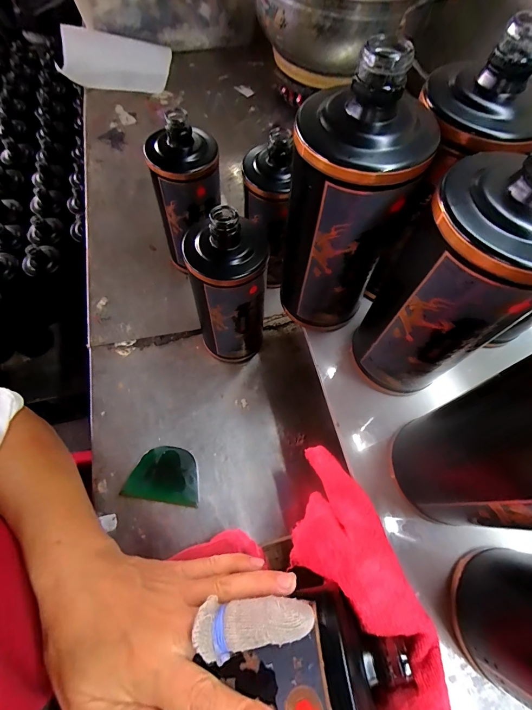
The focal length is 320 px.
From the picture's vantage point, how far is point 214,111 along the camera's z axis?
626 millimetres

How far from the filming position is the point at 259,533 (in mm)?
333

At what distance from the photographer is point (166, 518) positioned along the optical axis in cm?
33.4

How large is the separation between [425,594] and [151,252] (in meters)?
0.515

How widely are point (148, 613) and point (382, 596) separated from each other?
143mm

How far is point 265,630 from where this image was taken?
0.580 feet

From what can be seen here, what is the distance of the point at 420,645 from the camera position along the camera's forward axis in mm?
194

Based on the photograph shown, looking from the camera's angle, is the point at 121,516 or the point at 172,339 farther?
the point at 172,339

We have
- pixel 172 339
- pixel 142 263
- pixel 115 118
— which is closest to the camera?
pixel 172 339

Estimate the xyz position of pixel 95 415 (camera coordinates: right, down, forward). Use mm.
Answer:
(-206, 73, 381)

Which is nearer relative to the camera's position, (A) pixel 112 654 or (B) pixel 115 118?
(A) pixel 112 654

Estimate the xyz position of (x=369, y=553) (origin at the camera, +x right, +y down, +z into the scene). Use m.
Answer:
(0.067, 0.129, 0.205)

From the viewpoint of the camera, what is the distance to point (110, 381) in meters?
0.398

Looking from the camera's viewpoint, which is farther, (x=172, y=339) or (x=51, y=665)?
(x=172, y=339)

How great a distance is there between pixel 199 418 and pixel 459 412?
28.2cm

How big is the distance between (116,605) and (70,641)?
2.7cm

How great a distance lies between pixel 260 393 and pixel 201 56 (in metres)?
0.789

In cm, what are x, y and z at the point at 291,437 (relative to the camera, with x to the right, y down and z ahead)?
(3.1, 9.8, 37.8)

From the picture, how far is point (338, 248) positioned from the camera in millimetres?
211

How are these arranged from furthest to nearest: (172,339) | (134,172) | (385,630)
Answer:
1. (134,172)
2. (172,339)
3. (385,630)

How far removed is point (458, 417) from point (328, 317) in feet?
0.451

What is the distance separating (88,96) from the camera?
0.711m

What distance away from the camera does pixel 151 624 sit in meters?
0.187
